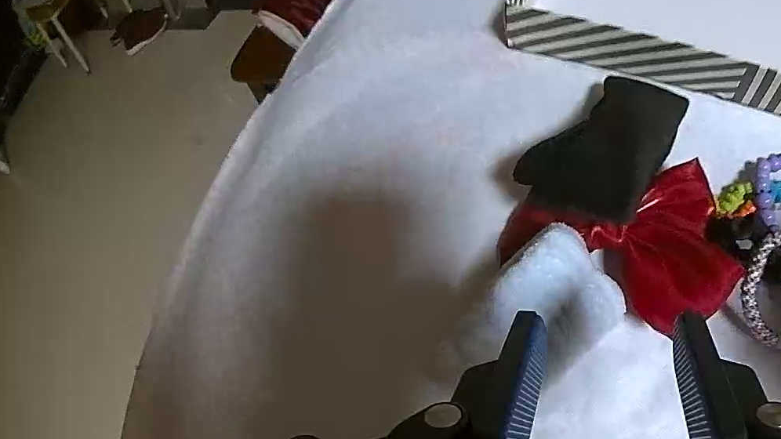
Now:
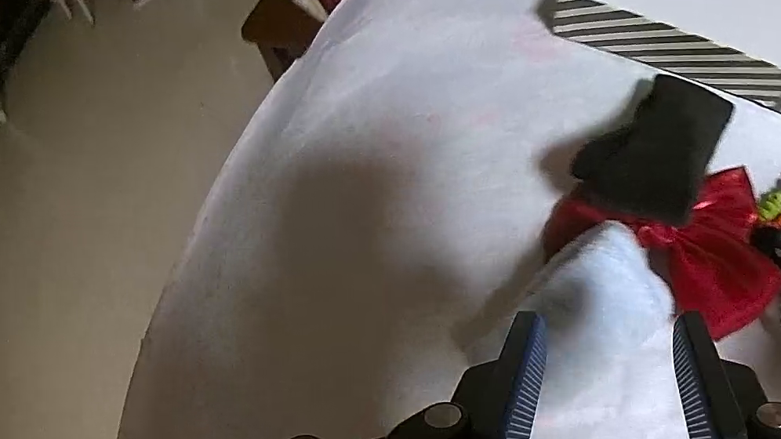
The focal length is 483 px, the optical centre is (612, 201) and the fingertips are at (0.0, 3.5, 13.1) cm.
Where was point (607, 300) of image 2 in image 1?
[556, 303]
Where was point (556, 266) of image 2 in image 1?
[503, 272]
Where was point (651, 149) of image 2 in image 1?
[599, 151]
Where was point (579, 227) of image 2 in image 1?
[530, 233]
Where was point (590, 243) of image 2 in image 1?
[534, 246]
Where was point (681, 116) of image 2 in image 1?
[629, 115]
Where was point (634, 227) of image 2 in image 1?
[583, 229]
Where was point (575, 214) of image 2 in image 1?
[529, 220]
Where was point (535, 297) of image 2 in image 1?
[488, 304]
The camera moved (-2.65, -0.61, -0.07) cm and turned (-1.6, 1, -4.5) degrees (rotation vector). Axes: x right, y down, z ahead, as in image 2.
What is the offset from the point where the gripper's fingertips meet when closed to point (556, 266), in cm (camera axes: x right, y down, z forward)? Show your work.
Match in image 1: (503, 272)
Lens distortion: small
Without the rotation = (503, 272) rotated by (1.6, -1, 4.5) degrees = (490, 249)
Shift in x = 490 - 556 = -66 px
Pixels from centre = 490 - 612 = -122 px
Depth = (focal length · move right - pixels from centre · move ahead) / shift = (483 · (-2.65) - (-122) · (-0.07)) / (-66) = (-1279.95 - 8.54) / (-66) = -1288.49 / (-66) = 19.5 cm
Right of the camera = (x - centre x) · depth / focal length = (556 - 612) · 19.5 / 483 = -2.3 cm
Down from the camera = (y - centre y) · depth / focal length = (266 - 201) · 19.5 / 483 = 2.6 cm
Offset = (right, down, depth) - fingertips = (-2.3, 2.6, 19.5) - (0.0, 3.5, 13.1) = (-2.3, -0.9, 6.4) cm
Between the fingers? no
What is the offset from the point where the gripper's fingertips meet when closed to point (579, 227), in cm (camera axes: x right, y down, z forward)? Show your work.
Match in image 1: (530, 233)
Lens distortion: small
Without the rotation = (530, 233) rotated by (1.6, -1, 4.5) degrees = (520, 213)
Shift in x = 520 - 579 = -59 px
Pixels from centre = 520 - 612 = -92 px
Depth = (focal length · move right - pixels from centre · move ahead) / shift = (483 · (-2.65) - (-92) · (-0.07)) / (-59) = (-1279.95 - 6.44) / (-59) = -1286.39 / (-59) = 21.8 cm
Right of the camera = (x - centre x) · depth / focal length = (579 - 612) · 21.8 / 483 = -1.5 cm
Down from the camera = (y - centre y) · depth / focal length = (227 - 201) · 21.8 / 483 = 1.2 cm
Offset = (right, down, depth) - fingertips = (-1.5, 1.2, 21.8) - (0.0, 3.5, 13.1) = (-1.5, -2.3, 8.7) cm
Between the fingers? no
